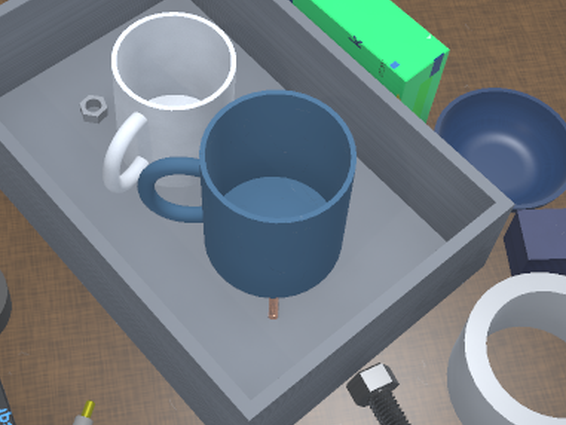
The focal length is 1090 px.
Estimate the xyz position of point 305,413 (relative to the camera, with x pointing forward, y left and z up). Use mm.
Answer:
(624, -13, -115)

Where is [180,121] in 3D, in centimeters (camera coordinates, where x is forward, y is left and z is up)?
(63.3, 6.0, 5.3)

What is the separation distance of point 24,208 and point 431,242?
0.253m

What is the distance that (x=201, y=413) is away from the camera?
2.004 ft

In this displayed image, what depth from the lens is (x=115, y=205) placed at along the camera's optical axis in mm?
684

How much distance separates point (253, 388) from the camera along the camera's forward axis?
62.9cm

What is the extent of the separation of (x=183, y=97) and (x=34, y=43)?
0.102 m

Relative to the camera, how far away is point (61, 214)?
60.3 cm

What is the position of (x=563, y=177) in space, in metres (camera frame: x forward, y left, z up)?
(0.701, -0.180, 0.022)

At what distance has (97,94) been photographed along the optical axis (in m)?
0.727

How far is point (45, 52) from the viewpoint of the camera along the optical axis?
72.0 cm

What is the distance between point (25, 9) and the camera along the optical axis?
2.215 feet

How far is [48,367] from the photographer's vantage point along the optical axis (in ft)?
2.063

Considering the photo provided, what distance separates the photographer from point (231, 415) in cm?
56.4
